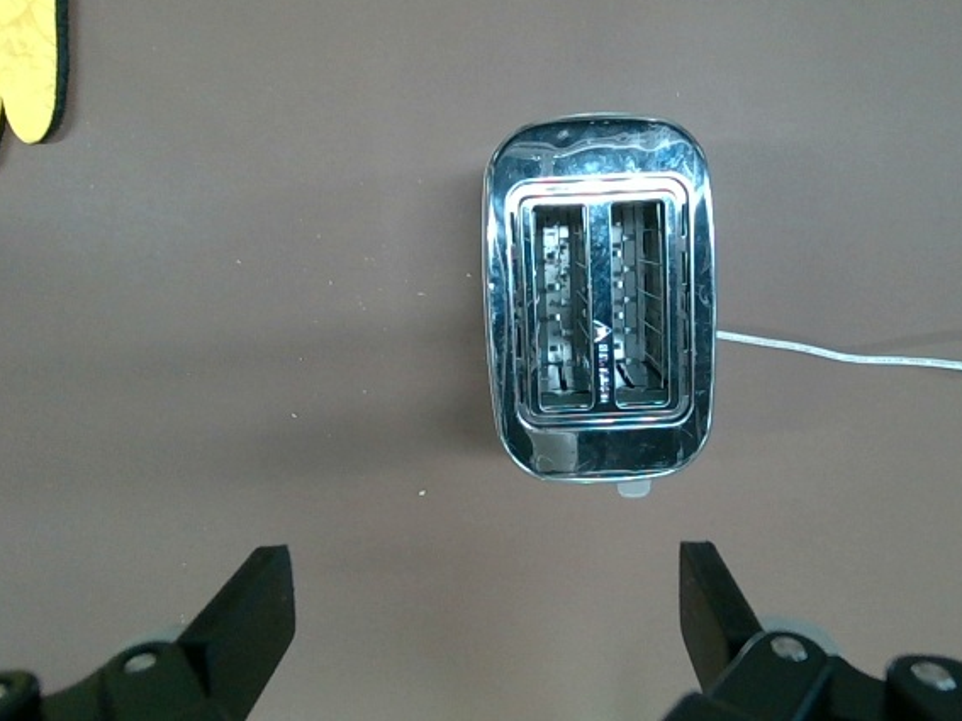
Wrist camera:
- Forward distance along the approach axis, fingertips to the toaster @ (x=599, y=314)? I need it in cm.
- roughly 28.4 cm
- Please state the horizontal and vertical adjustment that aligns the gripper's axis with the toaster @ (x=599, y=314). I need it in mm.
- 60 mm right; 28 mm up
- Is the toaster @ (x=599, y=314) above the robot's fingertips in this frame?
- yes
